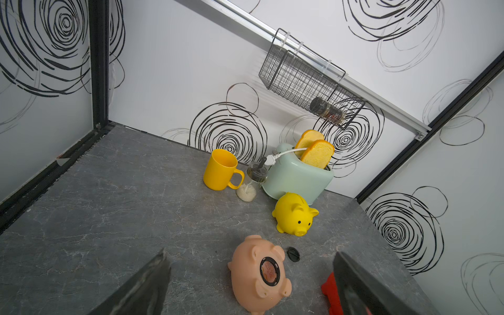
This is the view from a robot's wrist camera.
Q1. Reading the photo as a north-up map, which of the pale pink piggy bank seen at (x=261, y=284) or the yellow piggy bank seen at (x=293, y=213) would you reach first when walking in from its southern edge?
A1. The pale pink piggy bank

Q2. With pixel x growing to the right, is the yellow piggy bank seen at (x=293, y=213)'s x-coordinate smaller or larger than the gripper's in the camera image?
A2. Larger

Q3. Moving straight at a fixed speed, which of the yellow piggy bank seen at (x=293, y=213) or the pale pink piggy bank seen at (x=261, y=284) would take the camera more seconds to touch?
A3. The yellow piggy bank

